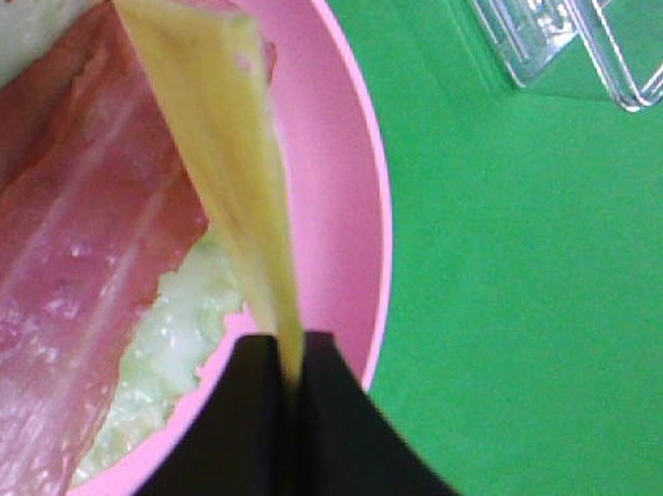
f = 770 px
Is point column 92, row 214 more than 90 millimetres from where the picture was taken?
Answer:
Yes.
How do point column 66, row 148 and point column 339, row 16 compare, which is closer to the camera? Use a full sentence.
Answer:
Of the two, point column 66, row 148 and point column 339, row 16, the one nearest the camera is point column 66, row 148.
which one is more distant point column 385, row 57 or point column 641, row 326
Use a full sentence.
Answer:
Of point column 385, row 57 and point column 641, row 326, the camera is farther from point column 641, row 326.
